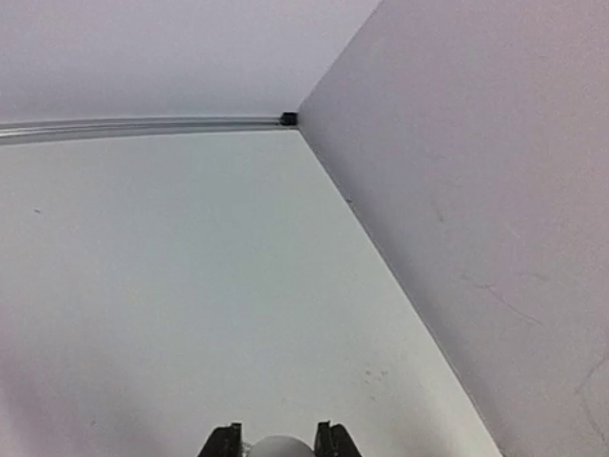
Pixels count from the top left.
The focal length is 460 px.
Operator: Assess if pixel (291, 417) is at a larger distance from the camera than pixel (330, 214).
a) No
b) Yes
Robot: a
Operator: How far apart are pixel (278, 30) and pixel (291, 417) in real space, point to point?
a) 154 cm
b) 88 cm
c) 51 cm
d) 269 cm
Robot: c
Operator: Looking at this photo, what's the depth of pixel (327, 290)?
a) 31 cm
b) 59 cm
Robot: b
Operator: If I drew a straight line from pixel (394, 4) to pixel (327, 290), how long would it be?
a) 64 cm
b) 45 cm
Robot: b
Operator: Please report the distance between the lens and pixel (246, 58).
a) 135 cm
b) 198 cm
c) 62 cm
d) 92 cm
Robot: c
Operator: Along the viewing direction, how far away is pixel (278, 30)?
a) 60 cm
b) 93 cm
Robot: a
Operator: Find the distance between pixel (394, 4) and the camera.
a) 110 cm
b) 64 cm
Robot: b
